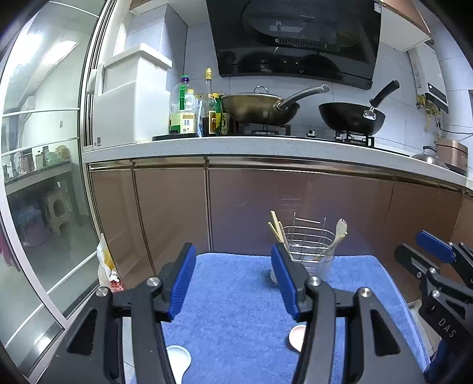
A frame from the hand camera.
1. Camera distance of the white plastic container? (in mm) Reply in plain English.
It's about 438 mm away.
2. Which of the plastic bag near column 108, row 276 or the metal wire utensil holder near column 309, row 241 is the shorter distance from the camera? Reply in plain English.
The metal wire utensil holder sits closer.
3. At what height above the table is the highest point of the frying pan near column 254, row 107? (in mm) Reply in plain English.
Its top is 482 mm up.
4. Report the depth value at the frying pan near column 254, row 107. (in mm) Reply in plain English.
Roughly 597 mm from the viewpoint.
